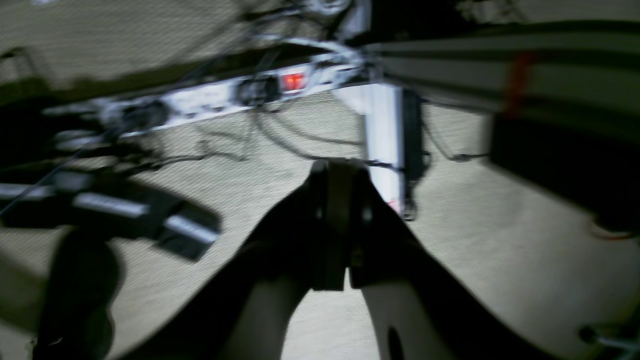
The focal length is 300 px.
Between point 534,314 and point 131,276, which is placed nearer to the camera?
point 131,276

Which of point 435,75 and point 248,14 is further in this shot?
point 248,14

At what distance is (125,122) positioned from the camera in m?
0.477

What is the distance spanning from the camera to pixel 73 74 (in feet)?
1.616

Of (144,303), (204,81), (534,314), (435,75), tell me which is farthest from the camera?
(534,314)

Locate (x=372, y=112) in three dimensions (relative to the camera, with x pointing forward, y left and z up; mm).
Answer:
(541, -97, 123)

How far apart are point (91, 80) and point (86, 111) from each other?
0.065m

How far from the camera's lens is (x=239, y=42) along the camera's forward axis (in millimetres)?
504

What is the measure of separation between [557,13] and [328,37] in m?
0.519

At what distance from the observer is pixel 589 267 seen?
2.970 feet

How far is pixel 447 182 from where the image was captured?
706 mm

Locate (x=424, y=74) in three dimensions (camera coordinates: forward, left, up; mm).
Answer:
(334, -120, 120)

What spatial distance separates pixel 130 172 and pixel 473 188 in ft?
2.469

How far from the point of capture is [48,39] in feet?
1.540

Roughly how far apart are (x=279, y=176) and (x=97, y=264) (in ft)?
1.267

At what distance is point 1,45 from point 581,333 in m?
1.767

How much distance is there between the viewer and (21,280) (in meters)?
0.604

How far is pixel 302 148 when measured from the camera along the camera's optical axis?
610 millimetres

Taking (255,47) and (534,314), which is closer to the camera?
(255,47)

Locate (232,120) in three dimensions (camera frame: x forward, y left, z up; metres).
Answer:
(0.563, 0.162, 0.110)

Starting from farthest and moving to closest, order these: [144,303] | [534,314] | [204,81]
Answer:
[534,314] → [144,303] → [204,81]

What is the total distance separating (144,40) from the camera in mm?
488

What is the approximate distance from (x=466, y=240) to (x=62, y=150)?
2.935 ft
